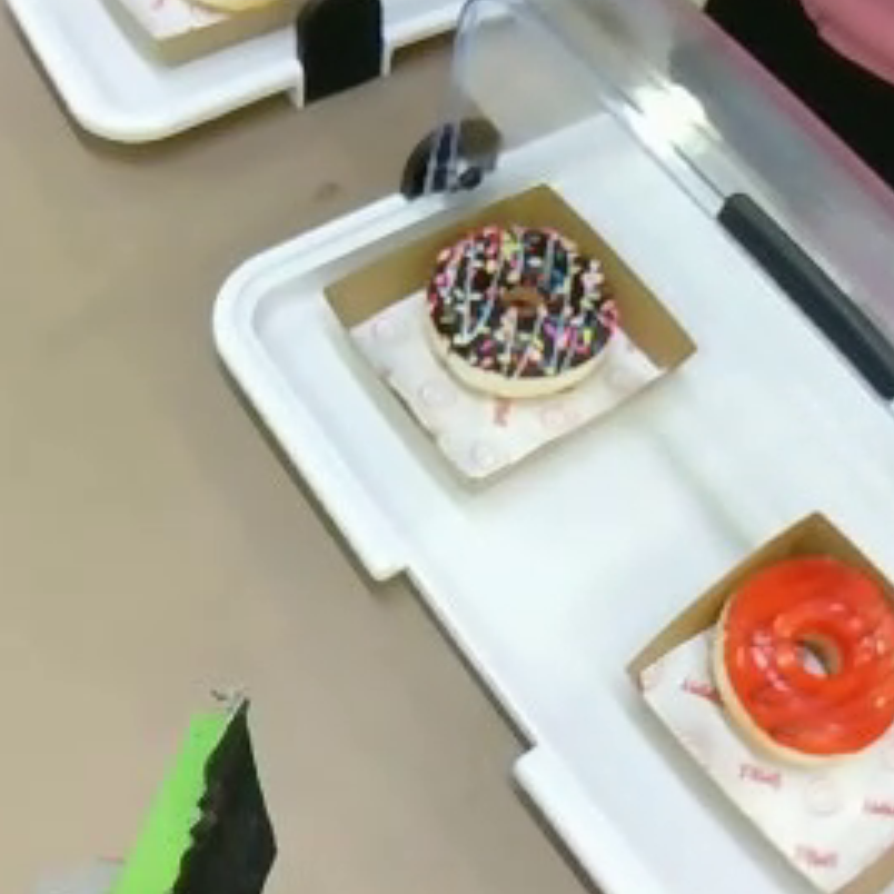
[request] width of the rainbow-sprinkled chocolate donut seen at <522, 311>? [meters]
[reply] 0.093 meters
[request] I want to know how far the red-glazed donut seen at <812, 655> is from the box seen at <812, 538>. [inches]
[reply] 2.3 inches
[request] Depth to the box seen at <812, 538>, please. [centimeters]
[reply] 55.7 centimeters
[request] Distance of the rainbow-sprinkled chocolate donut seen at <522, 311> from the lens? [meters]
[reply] 0.587 meters
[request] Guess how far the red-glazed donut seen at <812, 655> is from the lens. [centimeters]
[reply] 52.7 centimeters
